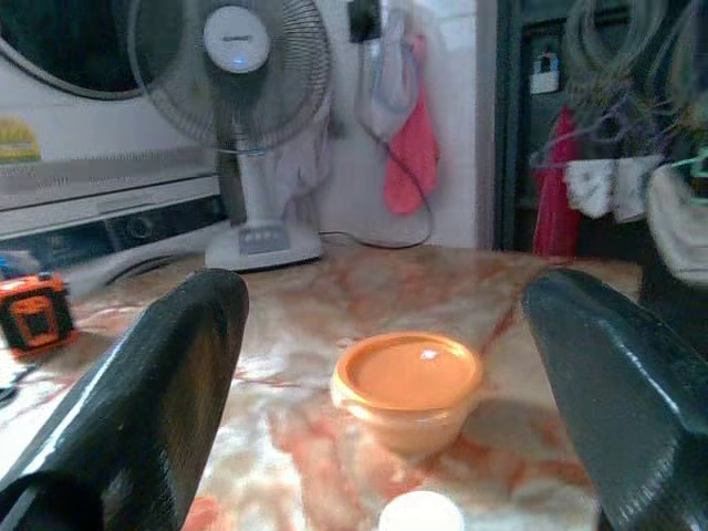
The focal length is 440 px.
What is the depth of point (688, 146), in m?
0.716
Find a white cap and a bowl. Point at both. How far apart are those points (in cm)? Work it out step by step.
White cap: at (422, 509), depth: about 15.6 cm
Bowl: at (409, 384), depth: about 38.0 cm
Difference across the image: about 2.7 cm
Depth difference = 38.0 - 15.6 = 22.4 cm
Straight-line distance = sqrt(difference across the image^2 + depth difference^2) = sqrt(2.7^2 + 22.4^2) = 22.6 cm
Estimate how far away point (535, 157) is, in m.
0.754
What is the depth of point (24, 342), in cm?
57.6
